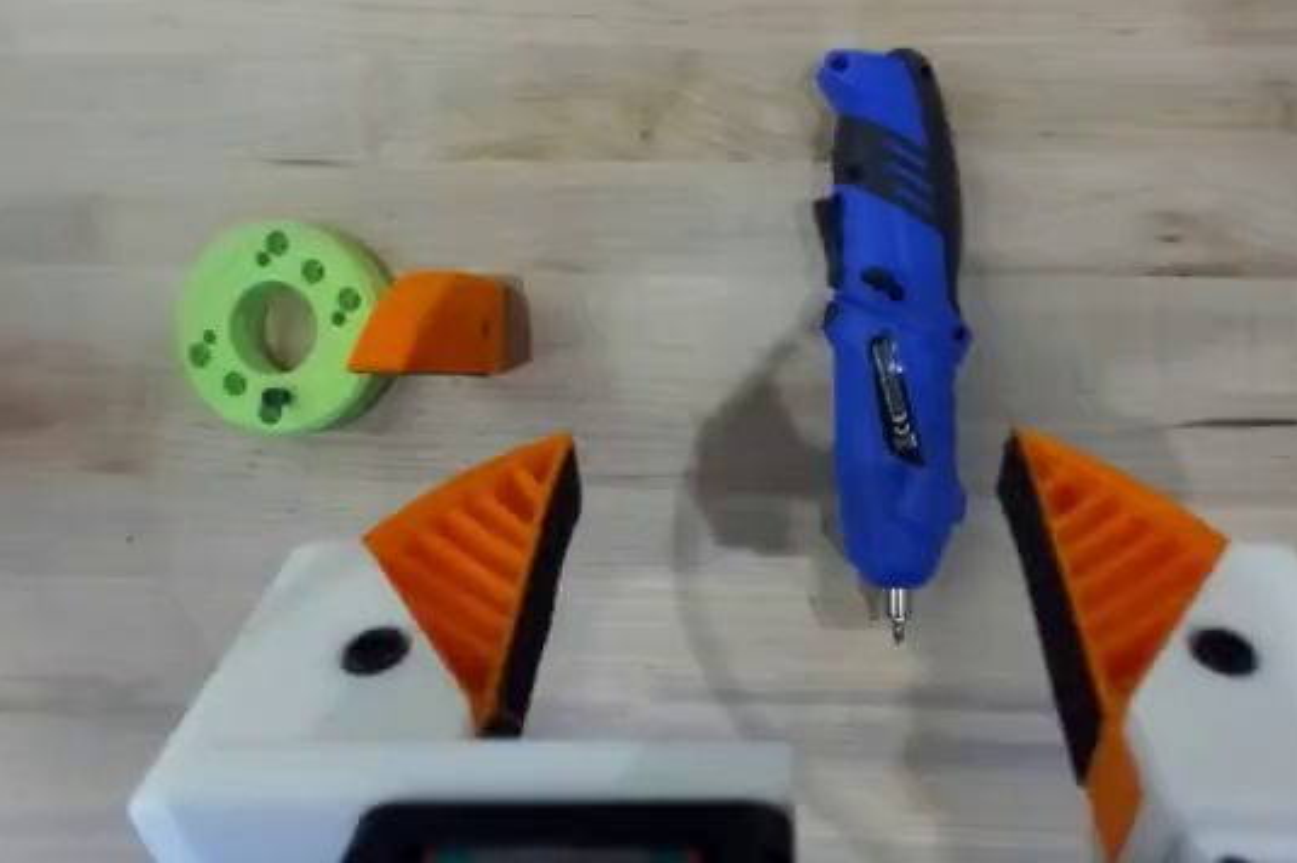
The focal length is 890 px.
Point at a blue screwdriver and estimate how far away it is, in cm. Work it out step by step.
Position in the image: (893, 333)
Edges: (877, 51), (913, 591)
Span in the image = √((913 - 877)² + (591 - 51)²) = 541 px
Physical span ≈ 20.1 cm
Distance = focal length × physical span / span in the image = 890 × 20.1 / 541 = 33.1 cm
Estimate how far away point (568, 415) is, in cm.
37.6
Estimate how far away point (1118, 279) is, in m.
0.36
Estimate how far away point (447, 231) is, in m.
0.38
